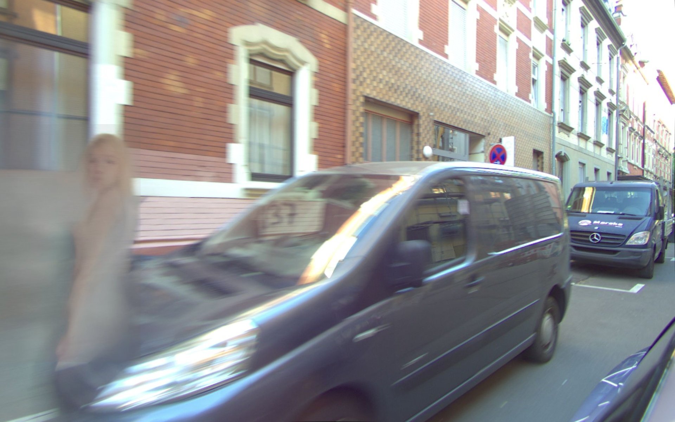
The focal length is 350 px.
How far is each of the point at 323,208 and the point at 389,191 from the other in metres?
0.41

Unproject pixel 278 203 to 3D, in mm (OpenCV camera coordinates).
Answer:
(-442, -31, 2840)

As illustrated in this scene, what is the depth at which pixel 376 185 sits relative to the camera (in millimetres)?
2236

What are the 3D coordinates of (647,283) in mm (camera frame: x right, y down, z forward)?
(6559, 1536, 7286)

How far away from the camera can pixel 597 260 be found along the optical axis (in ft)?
26.7

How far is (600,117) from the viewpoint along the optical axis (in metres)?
20.2

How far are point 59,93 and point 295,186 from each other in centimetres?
395

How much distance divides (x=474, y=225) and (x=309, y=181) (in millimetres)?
1280

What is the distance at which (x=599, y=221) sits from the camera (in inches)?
326

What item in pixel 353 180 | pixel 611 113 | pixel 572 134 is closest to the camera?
pixel 353 180

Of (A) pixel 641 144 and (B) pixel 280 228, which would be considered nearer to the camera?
(B) pixel 280 228

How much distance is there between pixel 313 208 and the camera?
2229mm

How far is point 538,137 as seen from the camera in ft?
44.7

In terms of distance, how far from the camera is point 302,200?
241 centimetres

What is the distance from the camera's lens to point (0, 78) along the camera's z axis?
13.8ft

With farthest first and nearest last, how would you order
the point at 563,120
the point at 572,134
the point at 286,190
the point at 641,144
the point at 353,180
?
the point at 641,144 > the point at 572,134 > the point at 563,120 > the point at 286,190 > the point at 353,180

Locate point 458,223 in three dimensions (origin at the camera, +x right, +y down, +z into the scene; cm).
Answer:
(97, 12, 268)

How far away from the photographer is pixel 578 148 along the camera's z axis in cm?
1691

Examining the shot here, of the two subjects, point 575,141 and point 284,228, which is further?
point 575,141

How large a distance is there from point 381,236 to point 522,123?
39.4ft

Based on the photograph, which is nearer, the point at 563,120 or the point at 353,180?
the point at 353,180

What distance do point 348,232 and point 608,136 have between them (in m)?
24.0

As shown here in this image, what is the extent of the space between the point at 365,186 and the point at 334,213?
0.37 meters
